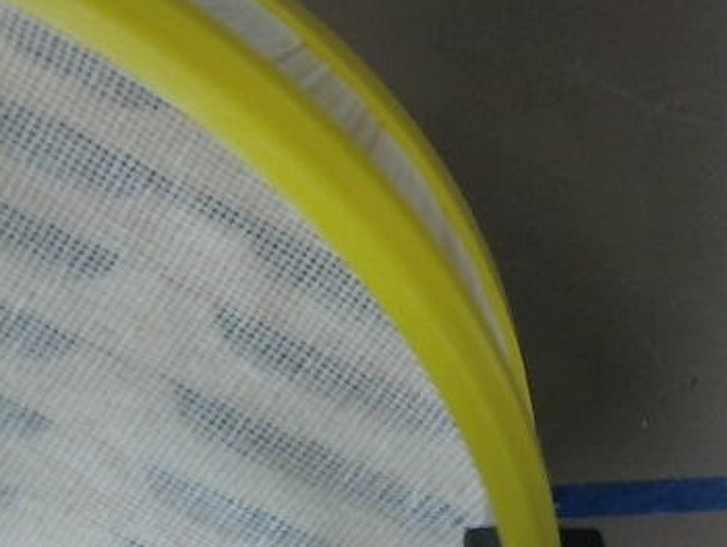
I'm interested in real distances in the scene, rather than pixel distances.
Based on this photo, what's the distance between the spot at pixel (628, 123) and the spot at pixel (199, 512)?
0.129 m.
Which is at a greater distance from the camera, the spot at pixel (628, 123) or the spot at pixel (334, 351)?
The spot at pixel (628, 123).
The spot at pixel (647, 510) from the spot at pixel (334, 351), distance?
0.125 m.
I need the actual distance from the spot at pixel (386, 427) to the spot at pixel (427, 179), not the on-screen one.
0.047 m.
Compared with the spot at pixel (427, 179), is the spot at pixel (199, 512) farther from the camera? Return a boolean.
True
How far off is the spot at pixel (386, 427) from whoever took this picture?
0.165 m.
